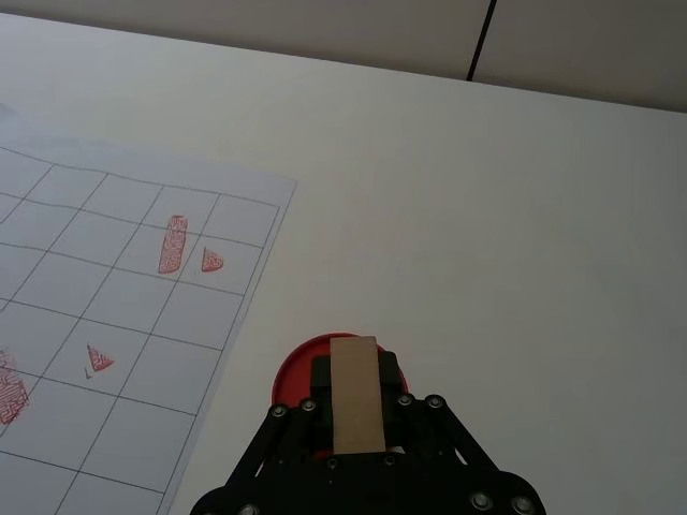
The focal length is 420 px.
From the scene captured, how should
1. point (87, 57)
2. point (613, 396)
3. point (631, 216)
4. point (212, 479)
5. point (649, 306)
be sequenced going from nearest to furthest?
point (212, 479)
point (613, 396)
point (649, 306)
point (631, 216)
point (87, 57)

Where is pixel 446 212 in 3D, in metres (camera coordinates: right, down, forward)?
(0.069, -0.030, 0.283)

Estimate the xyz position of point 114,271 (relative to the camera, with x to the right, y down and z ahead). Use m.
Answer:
(-0.135, 0.008, 0.248)

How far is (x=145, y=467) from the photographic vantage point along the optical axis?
0.640 feet

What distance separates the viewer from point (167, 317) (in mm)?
235

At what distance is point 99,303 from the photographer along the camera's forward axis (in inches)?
9.33

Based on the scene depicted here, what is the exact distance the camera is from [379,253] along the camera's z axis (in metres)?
0.265

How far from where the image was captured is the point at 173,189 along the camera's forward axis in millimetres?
281

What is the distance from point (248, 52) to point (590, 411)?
0.359m

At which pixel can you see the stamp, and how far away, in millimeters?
(356, 398), 154 millimeters

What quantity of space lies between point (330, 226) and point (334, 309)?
58 millimetres

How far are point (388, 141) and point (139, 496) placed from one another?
0.858ft

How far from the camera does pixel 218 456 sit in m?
0.199

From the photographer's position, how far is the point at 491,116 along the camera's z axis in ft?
1.082

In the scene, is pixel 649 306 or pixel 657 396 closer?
pixel 657 396

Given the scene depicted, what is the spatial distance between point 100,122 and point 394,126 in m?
0.218

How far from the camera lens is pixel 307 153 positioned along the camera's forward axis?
0.992ft

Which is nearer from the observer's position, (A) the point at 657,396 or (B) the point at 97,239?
(A) the point at 657,396
